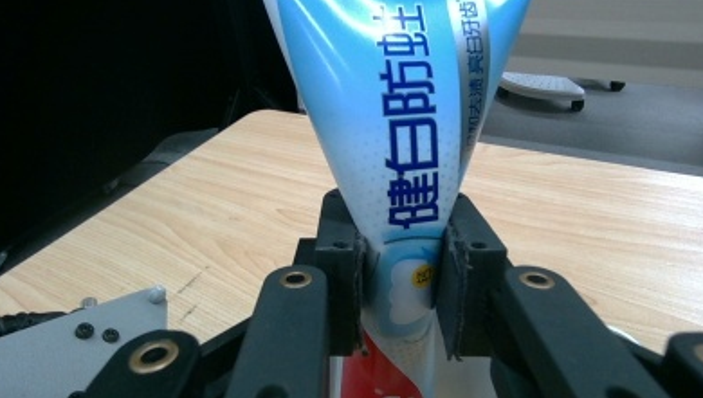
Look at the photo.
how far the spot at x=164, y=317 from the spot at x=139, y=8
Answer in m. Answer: 1.450 m
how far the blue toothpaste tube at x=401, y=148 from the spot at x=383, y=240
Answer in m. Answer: 0.020 m
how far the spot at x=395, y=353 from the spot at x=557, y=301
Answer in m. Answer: 0.041 m
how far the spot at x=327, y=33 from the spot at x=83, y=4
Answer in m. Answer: 1.403 m
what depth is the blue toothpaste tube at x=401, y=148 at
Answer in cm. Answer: 7.5 cm
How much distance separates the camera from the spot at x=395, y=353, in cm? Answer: 9.2 cm
